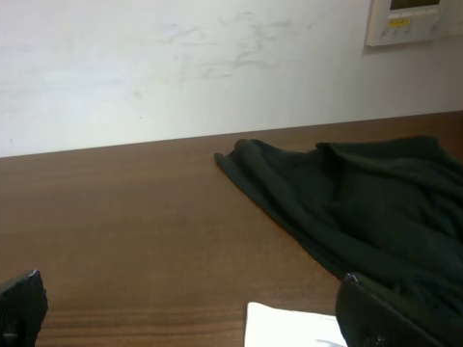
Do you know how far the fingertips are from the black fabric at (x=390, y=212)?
about 11.4 in
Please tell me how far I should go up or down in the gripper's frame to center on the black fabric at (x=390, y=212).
down by 3.6 in
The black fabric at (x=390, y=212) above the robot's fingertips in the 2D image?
yes
